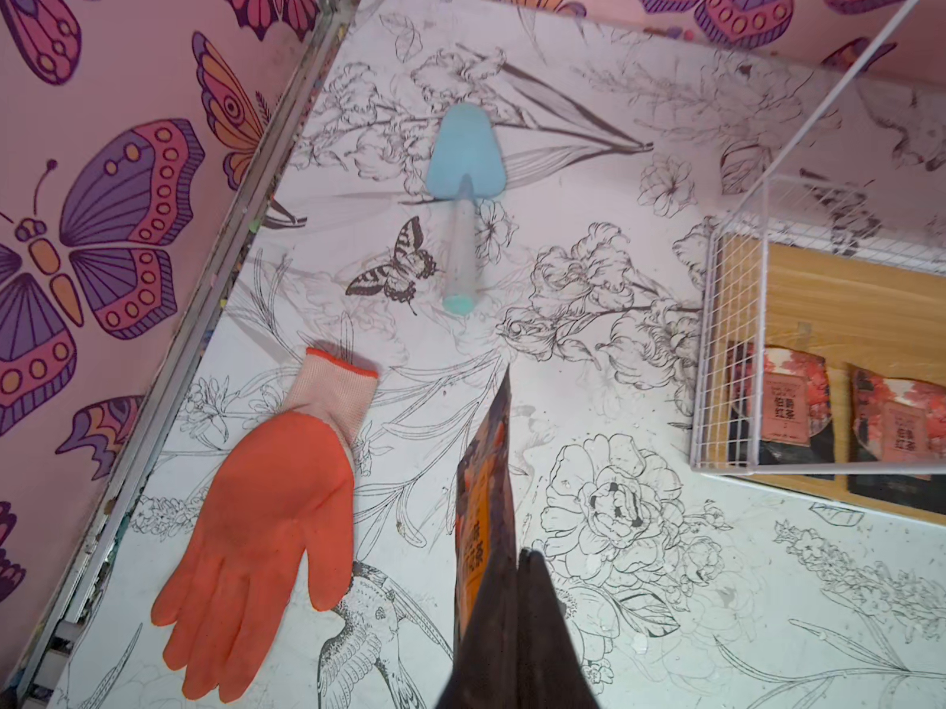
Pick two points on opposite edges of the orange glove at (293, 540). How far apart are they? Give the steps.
True size ≈ 12.1 cm
Edges: (205, 498), (351, 568)
Size in the image = √((351 − 205)² + (568 − 498)²) = 162 px
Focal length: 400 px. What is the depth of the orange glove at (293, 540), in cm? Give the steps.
Depth = focal length × true size ÷ size in the image = 400 × 12.1 ÷ 162 = 29.9 cm
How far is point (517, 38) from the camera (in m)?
0.421
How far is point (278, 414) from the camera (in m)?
0.313
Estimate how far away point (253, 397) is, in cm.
32.7
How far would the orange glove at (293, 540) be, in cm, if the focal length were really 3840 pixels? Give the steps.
Depth = focal length × true size ÷ size in the image = 3840 × 12.1 ÷ 162 = 286.8 cm
